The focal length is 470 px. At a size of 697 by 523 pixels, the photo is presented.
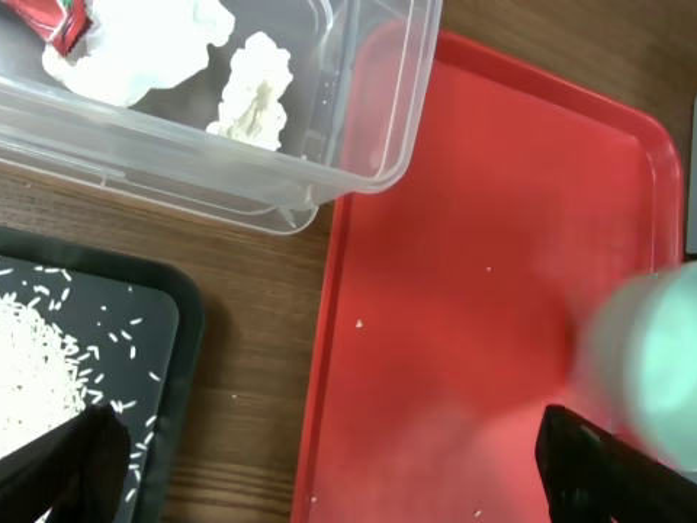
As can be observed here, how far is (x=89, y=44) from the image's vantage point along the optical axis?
23.1 centimetres

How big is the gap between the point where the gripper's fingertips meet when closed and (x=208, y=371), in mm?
177

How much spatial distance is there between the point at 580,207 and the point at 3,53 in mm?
384

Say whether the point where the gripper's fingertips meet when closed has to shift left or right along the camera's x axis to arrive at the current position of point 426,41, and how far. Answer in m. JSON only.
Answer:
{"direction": "right", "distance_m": 0.038}

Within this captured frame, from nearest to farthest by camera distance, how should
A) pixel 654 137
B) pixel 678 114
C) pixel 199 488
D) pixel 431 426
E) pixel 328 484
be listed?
pixel 199 488
pixel 328 484
pixel 431 426
pixel 654 137
pixel 678 114

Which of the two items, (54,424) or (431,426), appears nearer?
(54,424)

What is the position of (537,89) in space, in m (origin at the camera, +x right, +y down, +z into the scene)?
(0.142, -0.129, 0.358)

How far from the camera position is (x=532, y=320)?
338mm

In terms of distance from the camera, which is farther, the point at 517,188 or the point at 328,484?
the point at 517,188

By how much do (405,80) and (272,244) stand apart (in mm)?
121

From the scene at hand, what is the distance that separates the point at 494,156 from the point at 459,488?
0.745ft

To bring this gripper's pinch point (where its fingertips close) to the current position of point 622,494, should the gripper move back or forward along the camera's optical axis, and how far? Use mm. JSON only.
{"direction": "back", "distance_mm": 26}

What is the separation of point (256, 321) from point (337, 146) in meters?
0.117

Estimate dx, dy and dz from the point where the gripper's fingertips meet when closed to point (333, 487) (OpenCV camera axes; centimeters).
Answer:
(-0.5, 9.6, 17.6)

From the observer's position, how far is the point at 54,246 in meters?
0.229

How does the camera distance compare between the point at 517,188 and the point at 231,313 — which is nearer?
the point at 231,313

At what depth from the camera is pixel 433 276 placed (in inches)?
12.26

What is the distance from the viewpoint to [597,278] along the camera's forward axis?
1.205ft

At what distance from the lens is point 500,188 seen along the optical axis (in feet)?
1.117

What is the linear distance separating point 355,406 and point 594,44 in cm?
35.4

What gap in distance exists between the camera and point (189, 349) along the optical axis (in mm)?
249

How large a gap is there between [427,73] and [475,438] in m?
0.229

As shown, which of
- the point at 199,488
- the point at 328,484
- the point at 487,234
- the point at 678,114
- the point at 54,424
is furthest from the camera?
the point at 678,114

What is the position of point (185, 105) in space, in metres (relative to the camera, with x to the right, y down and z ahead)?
(-0.092, -0.088, 0.262)

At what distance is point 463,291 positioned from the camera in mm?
319

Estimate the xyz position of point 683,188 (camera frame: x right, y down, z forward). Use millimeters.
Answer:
(296, -65, 424)

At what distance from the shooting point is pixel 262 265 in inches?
10.70
